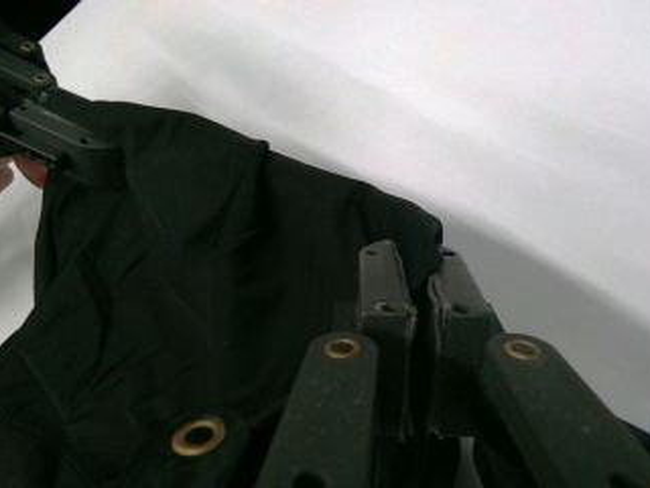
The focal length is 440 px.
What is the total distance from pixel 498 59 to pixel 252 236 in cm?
12.5

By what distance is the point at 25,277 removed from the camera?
11.42 inches

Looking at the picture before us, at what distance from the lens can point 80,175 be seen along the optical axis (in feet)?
0.629

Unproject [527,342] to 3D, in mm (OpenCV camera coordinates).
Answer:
(32, 16, 67)

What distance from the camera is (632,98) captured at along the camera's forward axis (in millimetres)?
143

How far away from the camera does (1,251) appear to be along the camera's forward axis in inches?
12.76

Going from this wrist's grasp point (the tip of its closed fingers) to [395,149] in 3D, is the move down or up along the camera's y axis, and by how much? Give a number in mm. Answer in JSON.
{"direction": "up", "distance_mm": 47}

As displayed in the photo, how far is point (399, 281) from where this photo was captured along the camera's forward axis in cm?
8.5

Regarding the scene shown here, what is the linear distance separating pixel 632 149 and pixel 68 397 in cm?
23.9

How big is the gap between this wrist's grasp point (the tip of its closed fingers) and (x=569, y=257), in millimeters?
61

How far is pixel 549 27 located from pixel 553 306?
0.394 ft

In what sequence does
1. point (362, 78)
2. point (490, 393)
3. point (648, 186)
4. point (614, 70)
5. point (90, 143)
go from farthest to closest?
1. point (362, 78)
2. point (90, 143)
3. point (614, 70)
4. point (648, 186)
5. point (490, 393)

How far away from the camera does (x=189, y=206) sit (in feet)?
0.588

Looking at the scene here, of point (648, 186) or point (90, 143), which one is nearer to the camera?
point (648, 186)

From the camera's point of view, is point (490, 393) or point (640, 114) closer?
point (490, 393)

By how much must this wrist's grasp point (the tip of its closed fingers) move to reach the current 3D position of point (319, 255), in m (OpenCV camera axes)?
(-0.020, -0.003, 0.047)

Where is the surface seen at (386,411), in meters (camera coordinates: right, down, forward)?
(0.011, 0.030, 0.077)

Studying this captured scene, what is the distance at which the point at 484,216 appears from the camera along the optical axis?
15.2cm

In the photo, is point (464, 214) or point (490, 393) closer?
point (490, 393)

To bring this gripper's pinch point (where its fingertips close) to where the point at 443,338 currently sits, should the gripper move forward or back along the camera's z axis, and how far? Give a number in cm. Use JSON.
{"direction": "back", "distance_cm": 3.8}

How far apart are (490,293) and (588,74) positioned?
93 millimetres

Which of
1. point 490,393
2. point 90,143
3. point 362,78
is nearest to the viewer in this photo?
point 490,393

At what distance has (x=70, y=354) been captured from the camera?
0.650 ft

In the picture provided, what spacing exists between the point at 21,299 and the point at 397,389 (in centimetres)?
27.9

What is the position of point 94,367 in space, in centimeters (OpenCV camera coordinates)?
(-9.7, 5.2, 19.5)

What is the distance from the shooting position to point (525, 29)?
7.08 inches

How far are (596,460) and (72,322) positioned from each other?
8.28 inches
